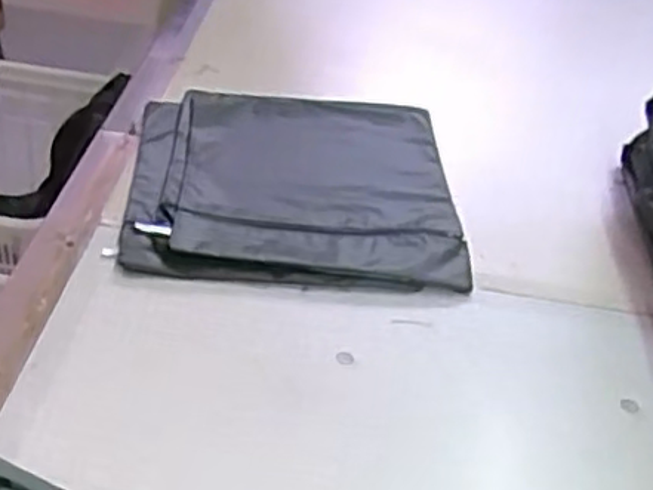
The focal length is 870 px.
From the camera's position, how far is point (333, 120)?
0.976 meters

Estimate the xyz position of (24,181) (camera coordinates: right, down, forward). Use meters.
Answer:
(-0.678, -0.144, 1.916)

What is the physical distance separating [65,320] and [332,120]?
16.44 inches

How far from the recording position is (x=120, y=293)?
71.2 cm

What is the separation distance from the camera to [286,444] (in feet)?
1.976

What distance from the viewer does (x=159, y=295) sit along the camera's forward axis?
716mm

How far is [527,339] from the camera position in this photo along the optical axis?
72.8 centimetres

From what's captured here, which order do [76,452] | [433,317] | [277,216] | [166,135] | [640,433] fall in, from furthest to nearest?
[166,135] → [277,216] → [433,317] → [640,433] → [76,452]

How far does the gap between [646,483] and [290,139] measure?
496 millimetres

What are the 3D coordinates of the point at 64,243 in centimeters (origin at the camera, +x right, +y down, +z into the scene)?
(-23.1, -0.2, 75.4)

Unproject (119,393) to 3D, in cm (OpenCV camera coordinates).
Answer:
(-15.2, 10.8, 62.3)

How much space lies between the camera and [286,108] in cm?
98.5

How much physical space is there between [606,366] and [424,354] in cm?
14.8

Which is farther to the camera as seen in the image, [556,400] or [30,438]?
[556,400]

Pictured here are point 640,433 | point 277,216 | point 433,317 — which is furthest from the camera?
point 277,216

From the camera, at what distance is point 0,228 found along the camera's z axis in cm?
143.7

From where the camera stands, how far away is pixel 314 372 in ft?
2.164

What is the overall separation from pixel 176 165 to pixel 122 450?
375mm

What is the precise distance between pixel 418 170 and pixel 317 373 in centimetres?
33.9

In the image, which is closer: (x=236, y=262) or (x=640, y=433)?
(x=640, y=433)

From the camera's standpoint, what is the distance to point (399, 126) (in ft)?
3.227

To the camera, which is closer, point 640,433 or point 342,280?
point 640,433

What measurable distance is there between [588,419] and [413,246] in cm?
22.3
